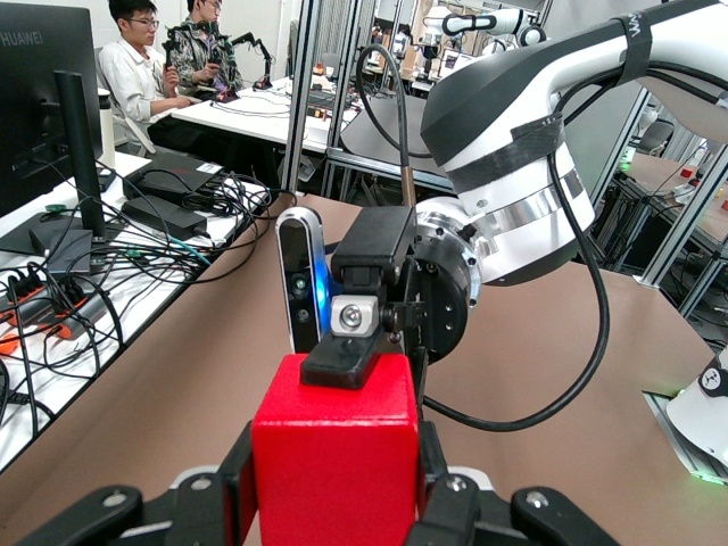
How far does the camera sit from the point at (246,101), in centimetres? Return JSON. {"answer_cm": 248}
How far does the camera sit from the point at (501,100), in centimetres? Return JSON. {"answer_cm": 31}
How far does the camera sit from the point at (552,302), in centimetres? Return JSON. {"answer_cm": 117}
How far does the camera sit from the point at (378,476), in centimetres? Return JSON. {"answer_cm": 13}
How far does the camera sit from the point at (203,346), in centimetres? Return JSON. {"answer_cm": 74}
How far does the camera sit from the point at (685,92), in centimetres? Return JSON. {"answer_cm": 34}
